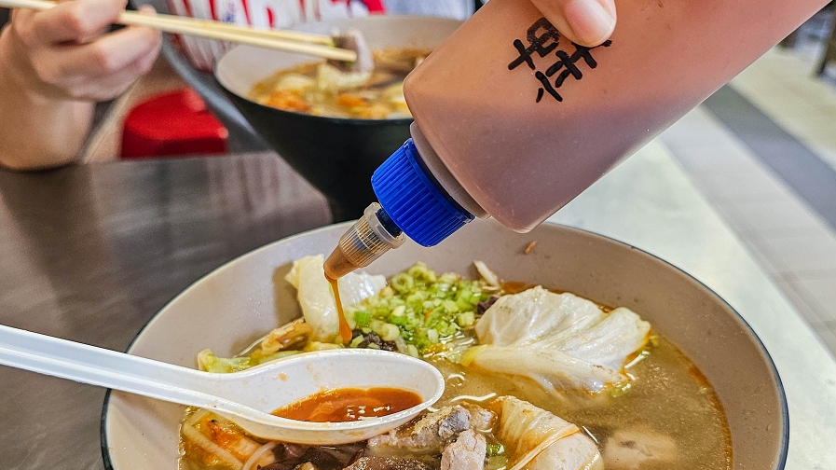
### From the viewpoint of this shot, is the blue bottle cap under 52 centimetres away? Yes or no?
Yes.

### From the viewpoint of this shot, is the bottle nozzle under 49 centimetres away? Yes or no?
Yes.

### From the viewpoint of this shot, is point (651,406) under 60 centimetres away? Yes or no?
Yes.

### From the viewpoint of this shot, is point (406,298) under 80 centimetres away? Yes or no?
Yes.

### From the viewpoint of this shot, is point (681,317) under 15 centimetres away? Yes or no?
No.

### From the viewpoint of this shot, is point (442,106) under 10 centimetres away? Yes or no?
No.

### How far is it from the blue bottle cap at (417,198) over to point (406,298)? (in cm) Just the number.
13.0

